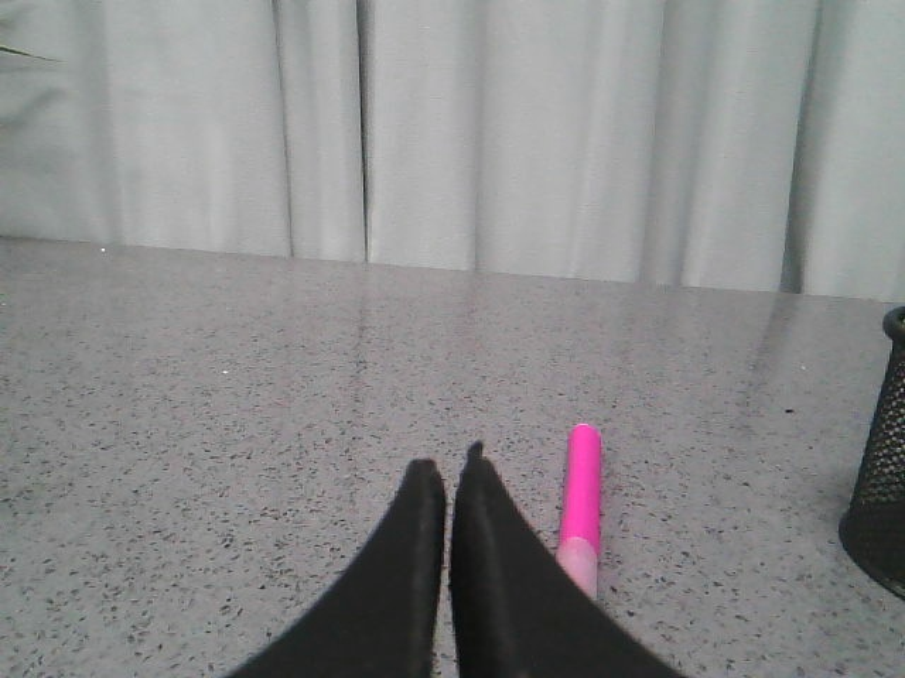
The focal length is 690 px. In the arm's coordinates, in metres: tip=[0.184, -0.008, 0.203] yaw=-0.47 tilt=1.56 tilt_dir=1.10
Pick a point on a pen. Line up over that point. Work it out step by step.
Pen: pixel (580, 506)
Going straight down, the gripper lands: below the picture
Error right in the picture ≈ 0.062 m
Error up in the picture ≈ 0.138 m
Picture right, in the arm's axes = (cos(yaw), sin(yaw)) = (cos(-0.47), sin(-0.47)) = (0.892, -0.453)
Picture up, in the arm's axes = (-sin(yaw), cos(yaw)) = (0.453, 0.892)
Move = error right × picture right + error up × picture up = 0.062 × (0.892, -0.453) + 0.138 × (0.453, 0.892) = (0.118, 0.095) m
New position = tip + move = (0.184, -0.008) + (0.118, 0.095) = (0.302, 0.087) m
Distance to move = √(0.118² + 0.095²) = 0.151 m
Already lined up (within 0.02 m)? 0.151 ≥ 0.02, so no
